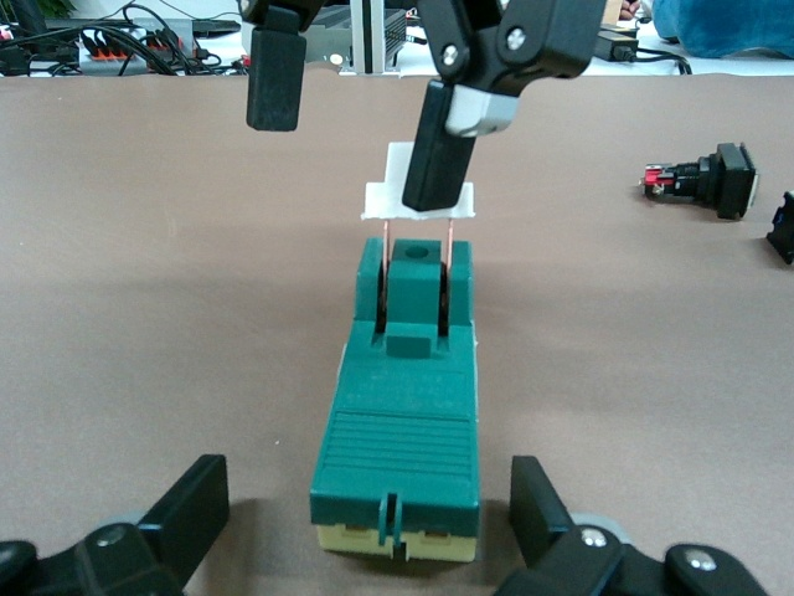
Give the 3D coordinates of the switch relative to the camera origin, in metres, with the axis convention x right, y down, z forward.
(0.000, 0.032, 0.138)
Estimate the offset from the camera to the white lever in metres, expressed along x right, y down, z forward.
(-0.007, -0.044, 0.181)
